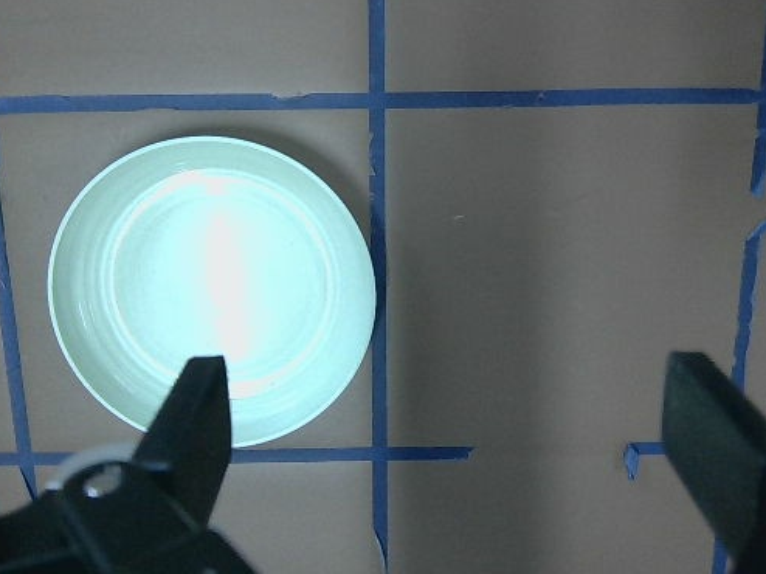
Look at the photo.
Relative to the gripper, is the pale mint plate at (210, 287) on the left? Yes
would 10 cm of forward travel leave the gripper short of the pale mint plate Yes
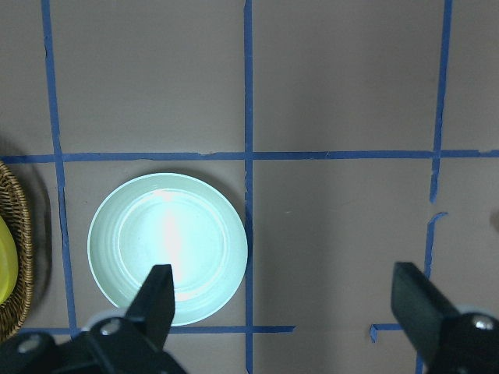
Relative to the gripper, is the pale mint plate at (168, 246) on the left? Yes
would 72 cm of forward travel leave the gripper short of the pale mint plate No
